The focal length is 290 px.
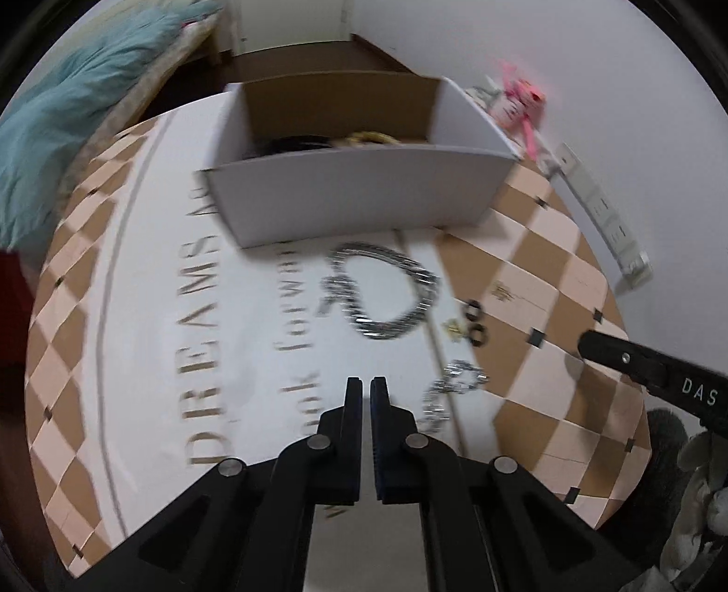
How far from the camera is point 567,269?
0.198 m

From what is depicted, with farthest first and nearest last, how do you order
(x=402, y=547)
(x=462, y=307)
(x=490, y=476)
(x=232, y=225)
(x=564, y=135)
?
(x=564, y=135), (x=462, y=307), (x=232, y=225), (x=402, y=547), (x=490, y=476)

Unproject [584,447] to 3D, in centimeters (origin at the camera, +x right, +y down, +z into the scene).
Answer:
(15.7, 10.4, 13.6)

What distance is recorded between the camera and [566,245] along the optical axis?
0.689ft

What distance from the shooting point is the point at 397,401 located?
14.5cm

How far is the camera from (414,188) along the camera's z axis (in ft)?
0.518

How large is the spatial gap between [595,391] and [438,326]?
5.57 inches

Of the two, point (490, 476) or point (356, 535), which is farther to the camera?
point (356, 535)

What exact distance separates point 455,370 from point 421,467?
10.0cm

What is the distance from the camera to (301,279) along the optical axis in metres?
0.170

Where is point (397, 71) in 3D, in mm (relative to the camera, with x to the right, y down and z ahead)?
(194, -1318, 1282)

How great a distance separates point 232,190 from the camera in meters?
0.128

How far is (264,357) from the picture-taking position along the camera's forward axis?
0.148 metres

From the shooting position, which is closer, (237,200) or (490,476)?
(490,476)

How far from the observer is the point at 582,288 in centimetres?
19.2

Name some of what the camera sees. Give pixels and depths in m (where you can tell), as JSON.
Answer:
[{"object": "lettering", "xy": [198, 367], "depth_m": 0.140}, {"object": "thin silver chain", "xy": [449, 390]}, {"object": "open white cardboard box", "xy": [361, 190], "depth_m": 0.152}, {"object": "chunky silver chain", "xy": [385, 292]}]

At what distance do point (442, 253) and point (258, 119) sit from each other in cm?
18.6

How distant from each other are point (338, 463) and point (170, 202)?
0.776 feet
